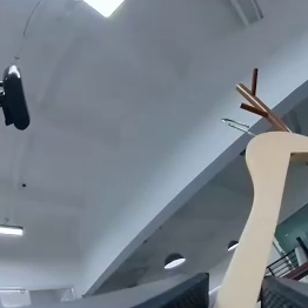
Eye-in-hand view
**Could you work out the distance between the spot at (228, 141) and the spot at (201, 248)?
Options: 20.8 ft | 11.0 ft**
20.8 ft

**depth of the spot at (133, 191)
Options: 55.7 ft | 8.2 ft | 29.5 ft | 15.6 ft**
8.2 ft

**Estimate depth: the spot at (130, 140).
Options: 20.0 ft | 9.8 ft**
9.8 ft

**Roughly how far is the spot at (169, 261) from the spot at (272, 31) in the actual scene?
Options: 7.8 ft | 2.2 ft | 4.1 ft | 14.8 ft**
14.8 ft

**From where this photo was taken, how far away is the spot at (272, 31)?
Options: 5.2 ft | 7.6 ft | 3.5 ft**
5.2 ft

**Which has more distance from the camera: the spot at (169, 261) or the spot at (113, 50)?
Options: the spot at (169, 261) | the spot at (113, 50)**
the spot at (169, 261)

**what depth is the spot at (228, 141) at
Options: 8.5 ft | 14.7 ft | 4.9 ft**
4.9 ft

